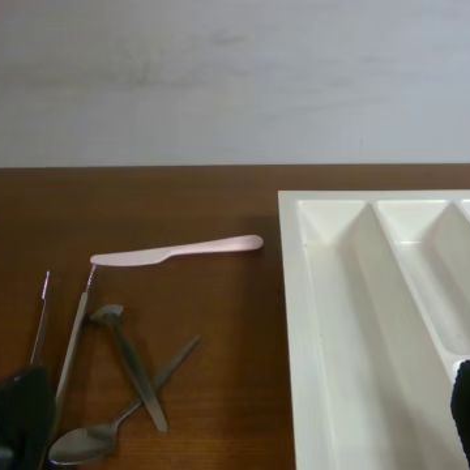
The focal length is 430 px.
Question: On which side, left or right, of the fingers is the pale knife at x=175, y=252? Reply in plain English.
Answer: Left, no doubt.

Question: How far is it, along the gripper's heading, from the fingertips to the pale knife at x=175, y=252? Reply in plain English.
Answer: I'd say 309 millimetres.

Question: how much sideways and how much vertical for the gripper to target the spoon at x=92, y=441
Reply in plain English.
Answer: 102 millimetres left and 157 millimetres down in the gripper's own frame.

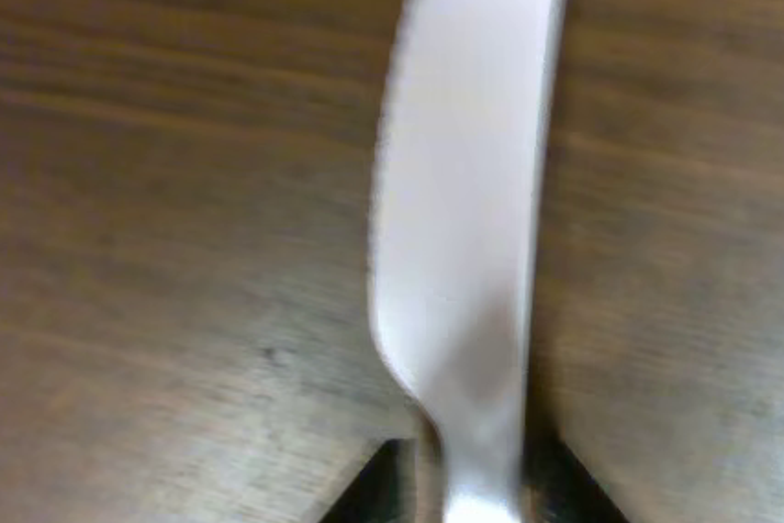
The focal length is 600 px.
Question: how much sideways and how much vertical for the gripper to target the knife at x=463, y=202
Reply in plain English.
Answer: 1 millimetre left and 44 millimetres up in the gripper's own frame.

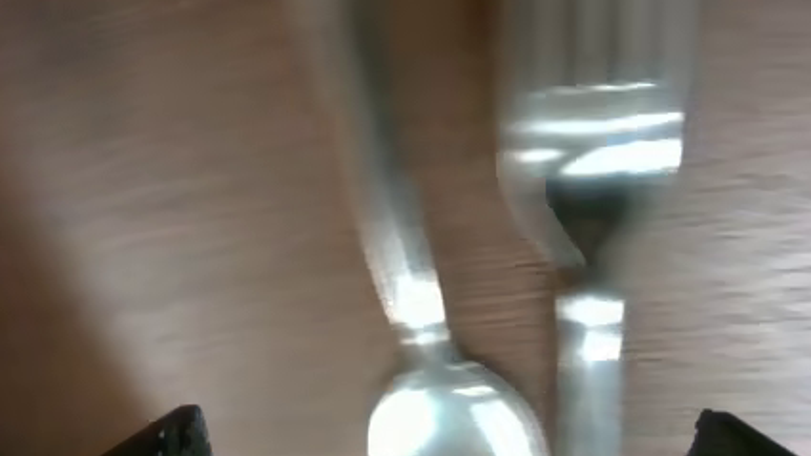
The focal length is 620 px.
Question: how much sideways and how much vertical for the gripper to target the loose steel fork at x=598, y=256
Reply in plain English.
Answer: 31 millimetres right and 9 millimetres up in the gripper's own frame.

